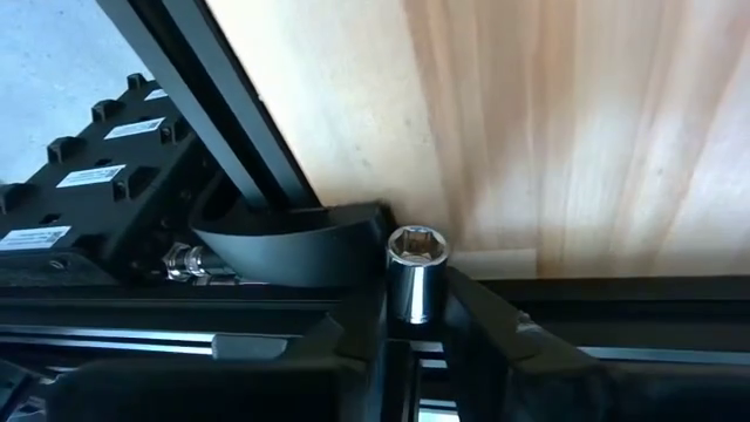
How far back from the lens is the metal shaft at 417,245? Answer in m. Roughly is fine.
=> 0.10 m.
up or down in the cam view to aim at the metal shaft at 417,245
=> Up.
